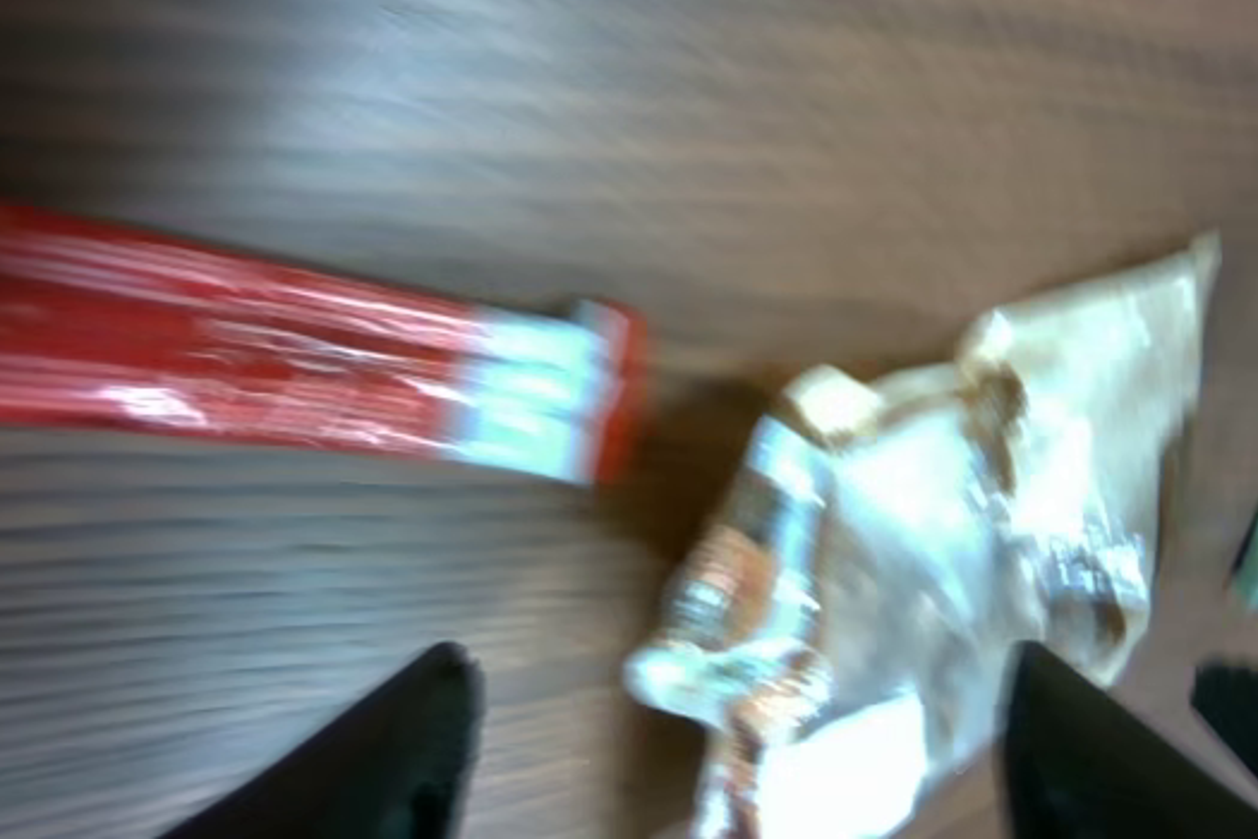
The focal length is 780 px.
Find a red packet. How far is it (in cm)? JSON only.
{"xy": [135, 332], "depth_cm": 10.2}
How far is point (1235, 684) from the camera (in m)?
0.193
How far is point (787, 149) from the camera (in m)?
0.152
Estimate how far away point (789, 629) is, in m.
0.161
